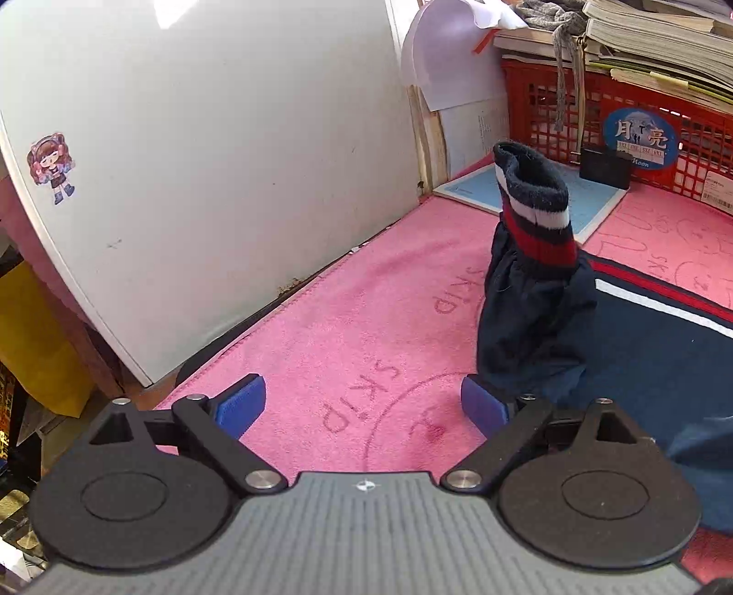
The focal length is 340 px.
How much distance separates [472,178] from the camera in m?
0.35

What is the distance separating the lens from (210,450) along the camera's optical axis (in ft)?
0.22

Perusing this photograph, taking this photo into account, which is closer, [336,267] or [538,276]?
[538,276]

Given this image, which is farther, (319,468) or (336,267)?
(336,267)

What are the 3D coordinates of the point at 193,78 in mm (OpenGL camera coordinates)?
(-104, 132, -157)

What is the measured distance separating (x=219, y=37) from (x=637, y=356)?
1.042 feet

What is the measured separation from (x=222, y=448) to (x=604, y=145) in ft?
1.53

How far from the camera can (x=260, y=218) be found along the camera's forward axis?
0.763 ft

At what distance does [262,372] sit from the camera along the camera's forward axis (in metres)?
0.20

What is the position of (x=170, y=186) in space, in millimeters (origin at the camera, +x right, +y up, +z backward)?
(-120, 68, -179)

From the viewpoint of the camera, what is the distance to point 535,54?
11.62 inches

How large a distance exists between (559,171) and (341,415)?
36.8 cm

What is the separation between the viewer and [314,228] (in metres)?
0.27

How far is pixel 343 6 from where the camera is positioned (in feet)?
0.64

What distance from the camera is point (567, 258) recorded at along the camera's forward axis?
0.459 feet

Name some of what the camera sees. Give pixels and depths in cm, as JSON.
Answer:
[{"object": "pink mat", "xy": [320, 329], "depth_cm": 22.1}]

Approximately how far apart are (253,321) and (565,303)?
0.684 feet

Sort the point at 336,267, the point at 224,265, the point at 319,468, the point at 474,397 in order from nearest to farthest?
the point at 474,397, the point at 319,468, the point at 224,265, the point at 336,267
